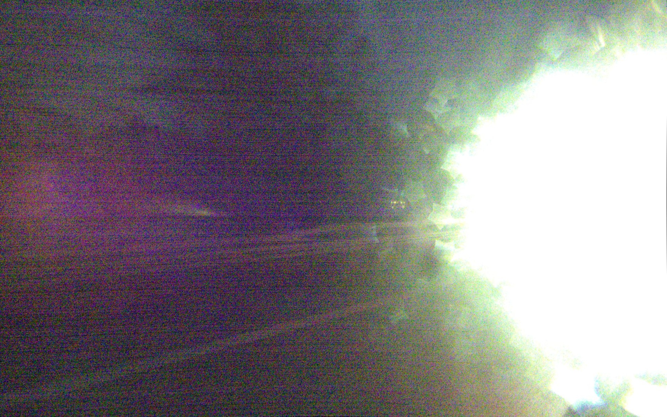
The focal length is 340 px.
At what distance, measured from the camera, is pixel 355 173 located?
24689mm

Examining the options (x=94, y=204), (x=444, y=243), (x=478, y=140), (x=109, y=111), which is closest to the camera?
(x=109, y=111)

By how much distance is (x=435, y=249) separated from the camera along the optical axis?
1124 centimetres

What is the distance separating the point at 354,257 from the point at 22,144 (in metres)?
9.47

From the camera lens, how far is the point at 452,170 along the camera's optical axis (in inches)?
1098

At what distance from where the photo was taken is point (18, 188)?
9693mm

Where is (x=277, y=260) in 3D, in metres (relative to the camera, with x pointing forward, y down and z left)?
(8.25, 1.28, 1.23)

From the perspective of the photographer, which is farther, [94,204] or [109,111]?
[94,204]

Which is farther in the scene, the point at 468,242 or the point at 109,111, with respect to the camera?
the point at 468,242

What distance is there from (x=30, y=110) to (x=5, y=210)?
3.35m

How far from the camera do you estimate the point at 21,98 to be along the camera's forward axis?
9.03 m

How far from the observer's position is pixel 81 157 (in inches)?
422

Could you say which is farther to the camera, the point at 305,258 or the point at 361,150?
the point at 361,150

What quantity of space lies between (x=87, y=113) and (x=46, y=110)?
1.11 metres

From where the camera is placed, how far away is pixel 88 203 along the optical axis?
9.54 meters

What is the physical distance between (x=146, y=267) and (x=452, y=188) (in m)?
25.7

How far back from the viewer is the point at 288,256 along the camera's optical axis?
8.51 m

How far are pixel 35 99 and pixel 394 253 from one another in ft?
35.0

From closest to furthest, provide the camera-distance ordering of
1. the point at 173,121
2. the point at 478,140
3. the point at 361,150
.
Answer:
the point at 173,121
the point at 361,150
the point at 478,140

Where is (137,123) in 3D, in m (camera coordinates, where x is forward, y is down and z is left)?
(9.43, -2.14, 5.25)

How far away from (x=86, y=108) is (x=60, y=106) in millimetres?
806

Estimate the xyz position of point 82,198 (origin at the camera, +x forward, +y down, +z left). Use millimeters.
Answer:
(9968, -157, 7132)

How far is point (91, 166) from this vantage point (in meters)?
9.59
